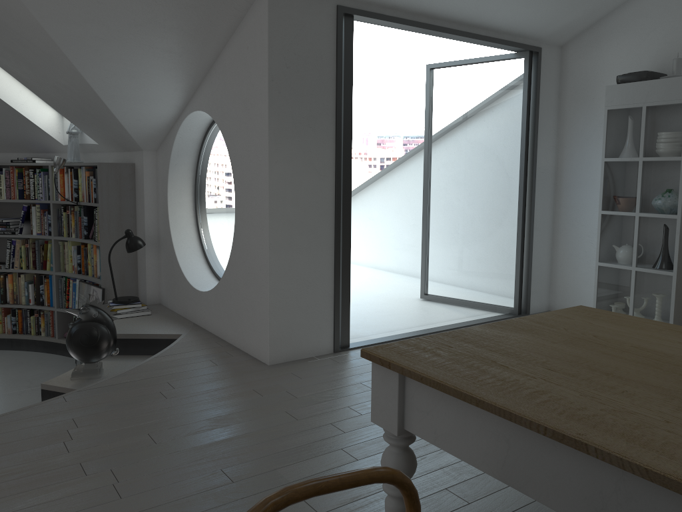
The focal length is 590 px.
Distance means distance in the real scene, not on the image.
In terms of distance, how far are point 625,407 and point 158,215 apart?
16.6 ft

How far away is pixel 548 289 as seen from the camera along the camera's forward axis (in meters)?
5.61

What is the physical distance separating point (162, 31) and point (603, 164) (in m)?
3.47

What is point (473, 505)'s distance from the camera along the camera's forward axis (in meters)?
2.29

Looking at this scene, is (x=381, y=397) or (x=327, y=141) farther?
(x=327, y=141)

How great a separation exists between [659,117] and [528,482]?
25742 millimetres

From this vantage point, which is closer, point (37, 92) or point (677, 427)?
point (677, 427)

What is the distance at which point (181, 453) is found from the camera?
2.68 meters

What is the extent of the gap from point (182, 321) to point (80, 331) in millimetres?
1126

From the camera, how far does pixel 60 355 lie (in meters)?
6.35

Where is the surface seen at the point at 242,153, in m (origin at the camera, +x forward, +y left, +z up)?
(4.10, 0.69, 0.59)

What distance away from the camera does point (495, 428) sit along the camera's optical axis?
1.28 meters

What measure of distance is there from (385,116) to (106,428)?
17.6 m

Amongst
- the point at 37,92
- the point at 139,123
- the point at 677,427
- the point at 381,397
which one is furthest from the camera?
the point at 37,92

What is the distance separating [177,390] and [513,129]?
80.1 feet

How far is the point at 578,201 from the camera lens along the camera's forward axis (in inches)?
210

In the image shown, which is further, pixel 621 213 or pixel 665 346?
pixel 621 213

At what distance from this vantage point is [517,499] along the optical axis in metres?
2.33

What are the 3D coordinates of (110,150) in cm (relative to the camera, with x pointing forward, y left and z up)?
(610, 238, 91)

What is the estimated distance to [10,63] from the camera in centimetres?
488

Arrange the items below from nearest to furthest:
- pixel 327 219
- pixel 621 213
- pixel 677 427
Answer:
pixel 677 427, pixel 327 219, pixel 621 213

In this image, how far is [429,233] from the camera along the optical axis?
26.6m

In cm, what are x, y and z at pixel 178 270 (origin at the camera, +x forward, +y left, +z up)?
(528, 145, -29)
